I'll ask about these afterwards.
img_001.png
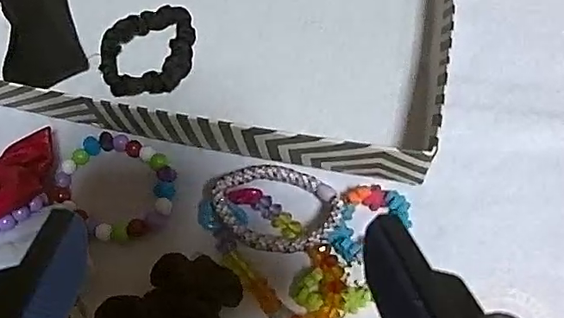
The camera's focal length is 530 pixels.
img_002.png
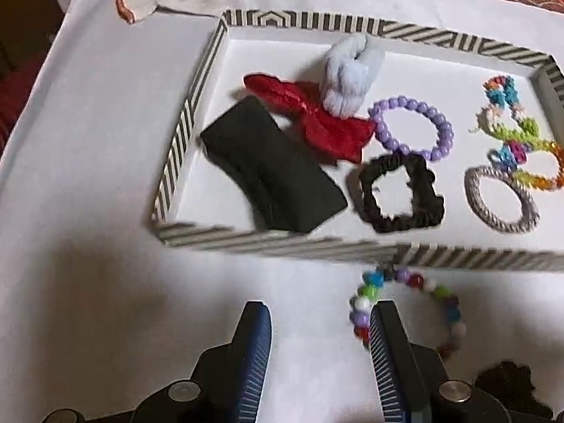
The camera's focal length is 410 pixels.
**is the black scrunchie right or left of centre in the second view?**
Right.

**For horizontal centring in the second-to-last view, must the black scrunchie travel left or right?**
Right.

